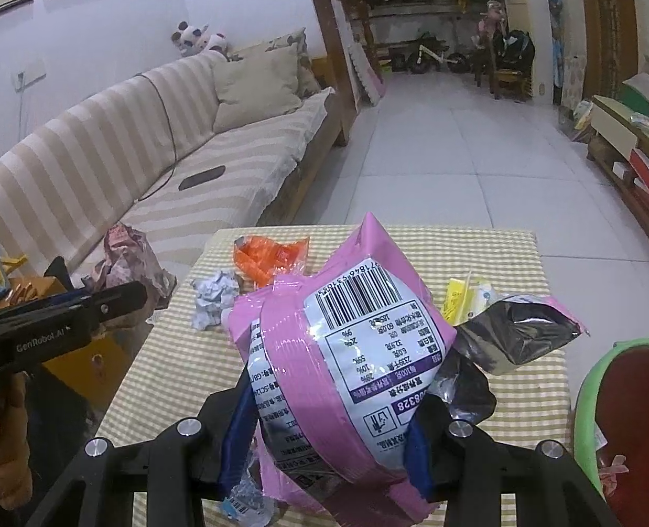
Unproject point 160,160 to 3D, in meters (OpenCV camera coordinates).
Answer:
(-0.678, -0.439, 1.174)

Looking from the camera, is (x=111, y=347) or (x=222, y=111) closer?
(x=111, y=347)

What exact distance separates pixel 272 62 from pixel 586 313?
1716 millimetres

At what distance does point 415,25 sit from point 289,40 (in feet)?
10.59

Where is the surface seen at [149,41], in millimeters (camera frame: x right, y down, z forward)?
(-988, -1299, 1317)

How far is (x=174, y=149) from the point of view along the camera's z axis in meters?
1.22

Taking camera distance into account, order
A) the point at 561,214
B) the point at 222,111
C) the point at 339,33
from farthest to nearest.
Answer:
the point at 339,33, the point at 222,111, the point at 561,214

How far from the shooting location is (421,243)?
44.5 centimetres

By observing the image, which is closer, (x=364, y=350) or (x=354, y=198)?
(x=364, y=350)

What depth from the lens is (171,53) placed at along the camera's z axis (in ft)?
4.92

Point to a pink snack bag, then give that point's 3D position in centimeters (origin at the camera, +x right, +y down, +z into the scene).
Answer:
(344, 354), at (0.6, 2.7, 9.3)

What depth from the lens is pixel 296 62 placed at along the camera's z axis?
1.44 metres

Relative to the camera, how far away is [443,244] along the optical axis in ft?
1.42

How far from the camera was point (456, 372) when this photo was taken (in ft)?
0.32

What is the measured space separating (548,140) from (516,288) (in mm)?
1954

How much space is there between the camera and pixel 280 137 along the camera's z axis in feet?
3.73

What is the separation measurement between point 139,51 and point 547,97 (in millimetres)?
3196

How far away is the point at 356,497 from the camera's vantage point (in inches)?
3.87
